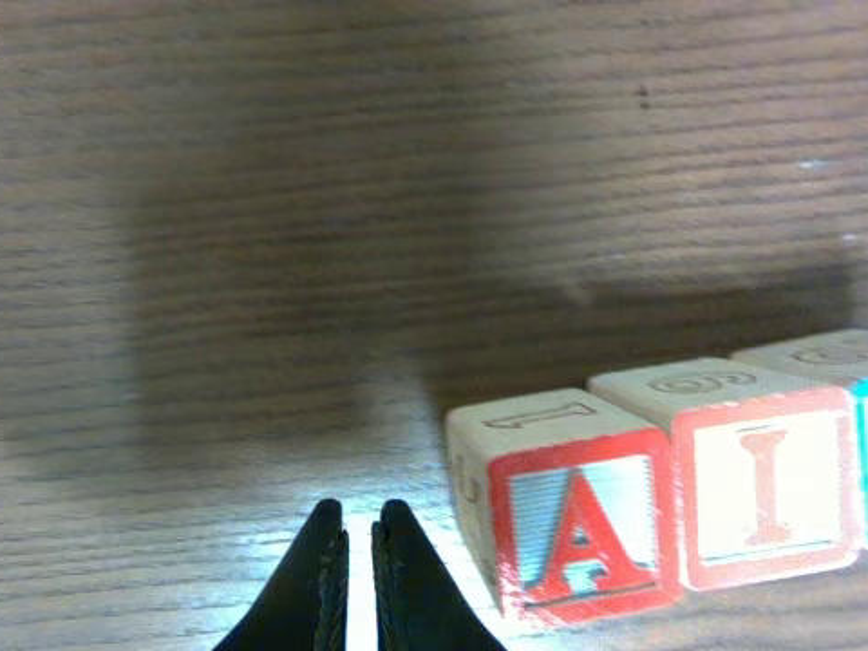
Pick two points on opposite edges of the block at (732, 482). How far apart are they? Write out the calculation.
True span ~ 4.1 cm
Opposite edges: (713, 358), (749, 583)
Apparent span = sqrt((749 - 713)**2 + (583 - 358)**2) = 228 px
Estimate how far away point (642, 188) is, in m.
0.118
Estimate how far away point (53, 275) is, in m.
0.111
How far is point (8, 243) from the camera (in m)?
0.110
